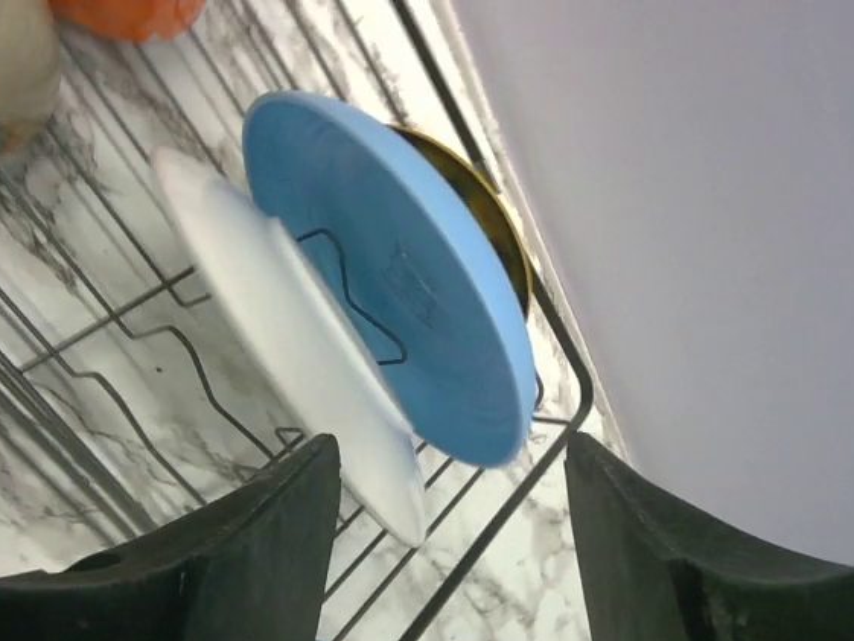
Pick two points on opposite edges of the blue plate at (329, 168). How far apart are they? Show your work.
Physical size ≈ 17.1 cm
Opposite edges: (281, 91), (524, 438)
Size in the image = √((524 - 281)² + (438 - 91)²) = 424 px
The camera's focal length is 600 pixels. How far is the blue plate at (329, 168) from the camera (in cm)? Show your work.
Distance = focal length · physical size / size in the image = 600 · 17.1 / 424 = 24.2 cm
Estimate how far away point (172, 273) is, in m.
0.324
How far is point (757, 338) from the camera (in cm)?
46.0
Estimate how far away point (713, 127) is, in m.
0.403
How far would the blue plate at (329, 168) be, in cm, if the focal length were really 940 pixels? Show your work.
Distance = focal length · physical size / size in the image = 940 · 17.1 / 424 = 37.9 cm
